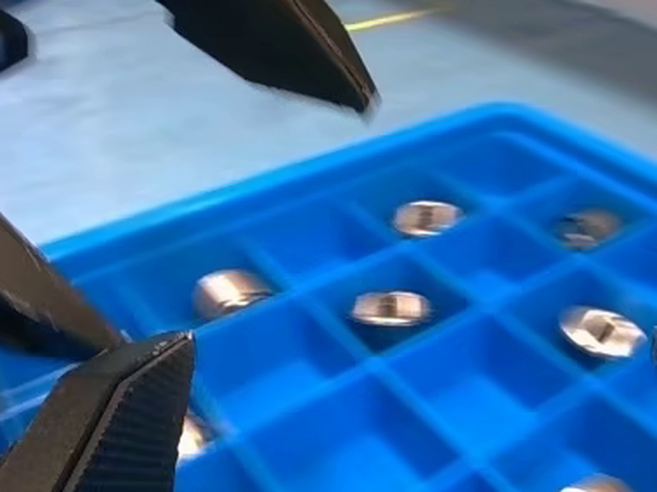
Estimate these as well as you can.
Query: Between point column 328, row 54 and point column 13, row 338, which is nearer the lens?
Result: point column 13, row 338
Query: Not the pixel distance, the real one: how far is point column 536, row 153 from point column 361, row 390?
Result: 17.6 cm
Query: the camera and point column 361, row 390 less than 10 cm apart?
Result: no
Query: the camera and point column 536, row 153 less than 20 cm apart?
Result: no
Query: Could you work out the distance between point column 70, row 399 and point column 195, row 239?
Result: 20.4 cm
Query: Quick one: depth of point column 468, row 416?
Result: 25.1 cm
Query: What's the z-distance of point column 195, row 239 from the camera?
Result: 27.9 cm
